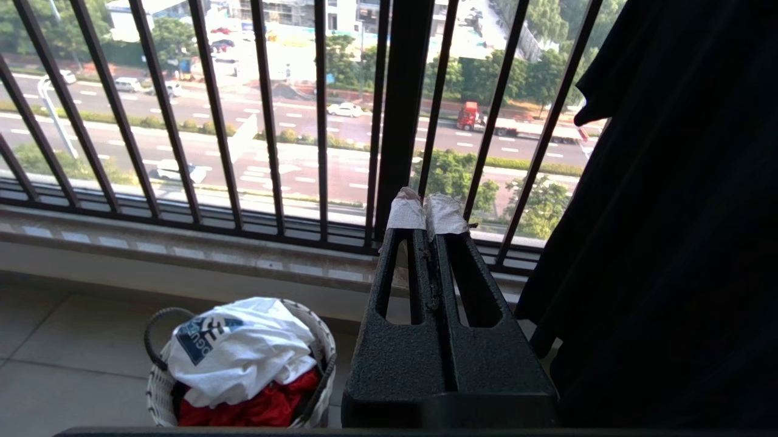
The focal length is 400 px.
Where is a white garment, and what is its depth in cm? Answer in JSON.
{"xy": [243, 345], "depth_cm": 77.0}
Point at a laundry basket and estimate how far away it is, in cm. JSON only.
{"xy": [321, 352], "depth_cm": 90.7}
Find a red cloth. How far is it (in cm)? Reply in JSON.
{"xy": [254, 406], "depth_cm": 75.0}
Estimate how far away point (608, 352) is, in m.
0.461
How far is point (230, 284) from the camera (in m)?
1.210
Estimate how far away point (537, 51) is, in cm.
79.4
